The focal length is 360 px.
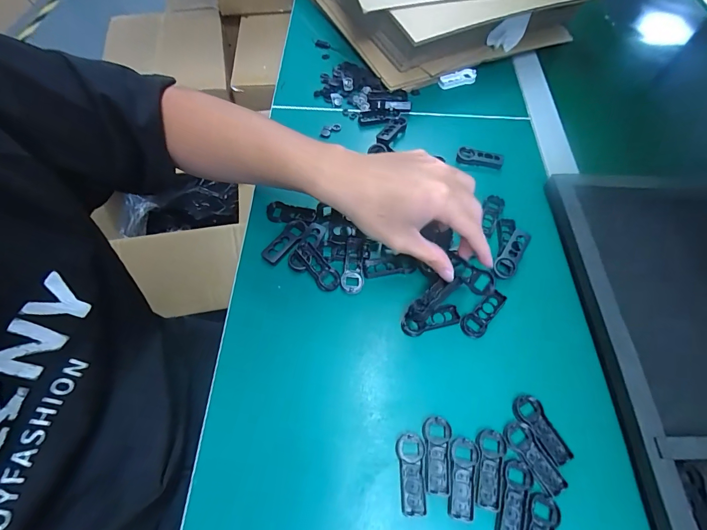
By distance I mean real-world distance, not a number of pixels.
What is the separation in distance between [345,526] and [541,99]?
2.170ft

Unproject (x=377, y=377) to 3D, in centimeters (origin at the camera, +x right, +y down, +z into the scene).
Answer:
(2.1, 10.0, 31.4)

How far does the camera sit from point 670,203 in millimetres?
383

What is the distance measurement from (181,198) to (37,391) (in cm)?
90.7

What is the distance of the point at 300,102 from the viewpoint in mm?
490

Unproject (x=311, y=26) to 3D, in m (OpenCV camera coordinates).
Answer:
(-0.067, -0.383, 0.569)

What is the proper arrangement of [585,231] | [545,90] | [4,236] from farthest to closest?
1. [545,90]
2. [585,231]
3. [4,236]

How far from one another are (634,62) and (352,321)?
80.2cm

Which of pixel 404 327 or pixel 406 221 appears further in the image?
pixel 404 327

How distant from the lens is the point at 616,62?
0.699 metres

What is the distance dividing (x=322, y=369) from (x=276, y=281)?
0.098 metres

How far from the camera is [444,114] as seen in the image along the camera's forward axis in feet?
1.566

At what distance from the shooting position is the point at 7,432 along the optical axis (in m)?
0.240

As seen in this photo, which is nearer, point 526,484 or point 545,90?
point 526,484

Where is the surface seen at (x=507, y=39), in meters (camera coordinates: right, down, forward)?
(0.219, -0.320, 0.504)

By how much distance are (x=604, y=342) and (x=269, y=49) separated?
50.47 inches

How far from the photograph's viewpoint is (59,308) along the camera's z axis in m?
0.258

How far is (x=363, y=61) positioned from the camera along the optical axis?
52.0 cm

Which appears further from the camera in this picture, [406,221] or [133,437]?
[133,437]

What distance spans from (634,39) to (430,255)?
0.724m

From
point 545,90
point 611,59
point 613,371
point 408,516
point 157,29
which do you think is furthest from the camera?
point 157,29

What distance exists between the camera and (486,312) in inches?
13.47

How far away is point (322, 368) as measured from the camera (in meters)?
0.316
